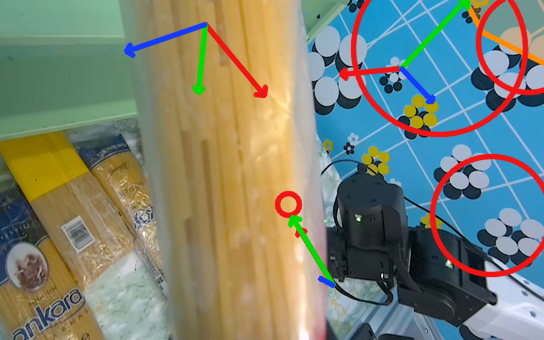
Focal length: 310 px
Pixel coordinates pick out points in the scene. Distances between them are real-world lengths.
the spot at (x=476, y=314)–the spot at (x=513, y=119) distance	17.4 inches
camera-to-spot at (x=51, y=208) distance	15.4 inches
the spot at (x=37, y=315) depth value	14.0 inches
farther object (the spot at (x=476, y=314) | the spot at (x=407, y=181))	The spot at (x=407, y=181)
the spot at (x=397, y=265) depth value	14.6 inches
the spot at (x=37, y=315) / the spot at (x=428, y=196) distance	29.9 inches
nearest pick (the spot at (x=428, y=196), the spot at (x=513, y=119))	The spot at (x=513, y=119)
